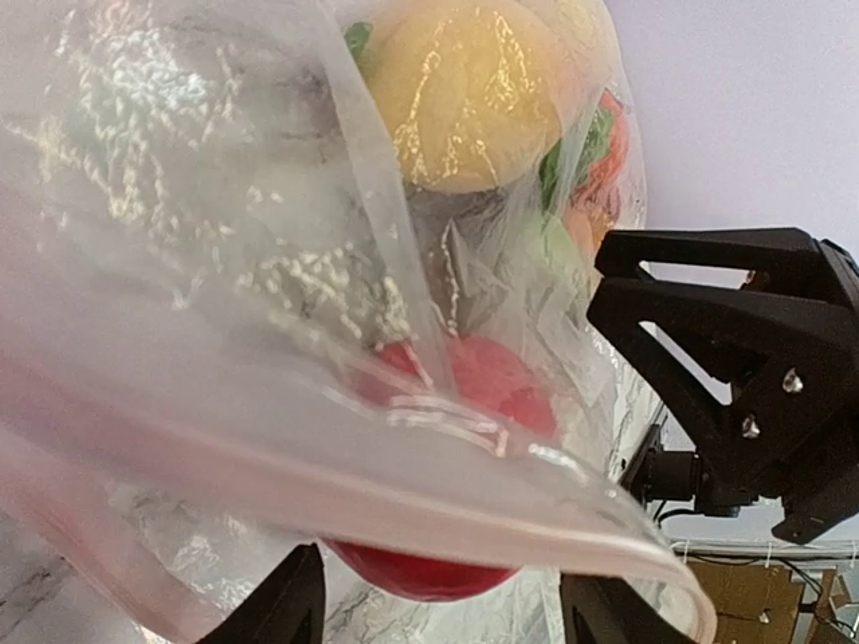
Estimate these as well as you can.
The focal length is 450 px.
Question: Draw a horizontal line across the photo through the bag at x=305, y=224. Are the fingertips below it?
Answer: yes

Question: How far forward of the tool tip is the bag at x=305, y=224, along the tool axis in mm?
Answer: 80

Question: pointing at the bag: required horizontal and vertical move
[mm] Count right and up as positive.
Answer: -45, +61

